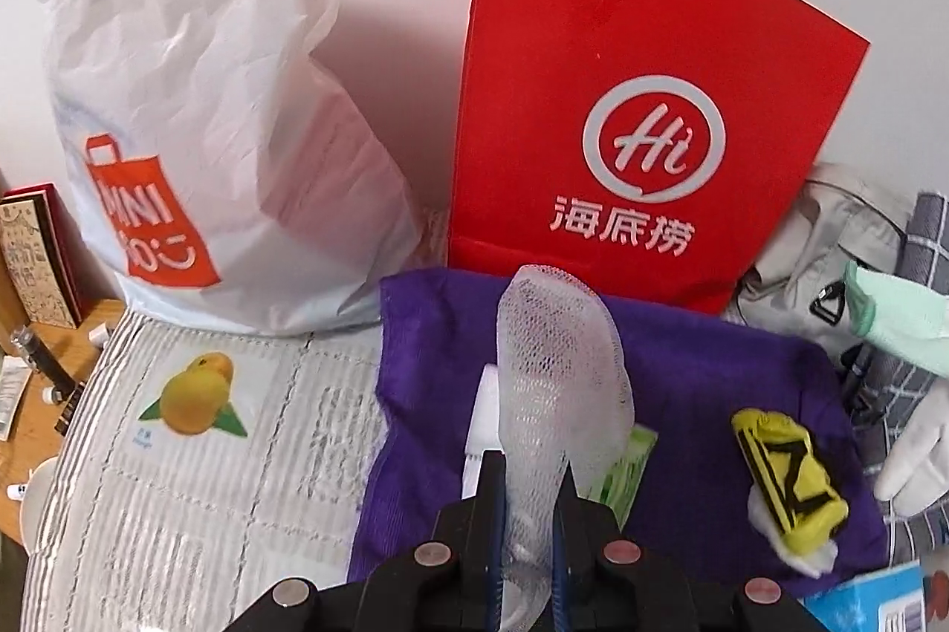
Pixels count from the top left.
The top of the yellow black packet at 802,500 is 5.1 centimetres above the work surface.
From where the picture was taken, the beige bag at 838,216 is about 28.4 centimetres away.
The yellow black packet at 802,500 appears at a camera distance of 24.4 centimetres.
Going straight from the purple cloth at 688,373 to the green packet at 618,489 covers 14.7 centimetres.
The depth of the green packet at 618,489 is 22.0 centimetres.
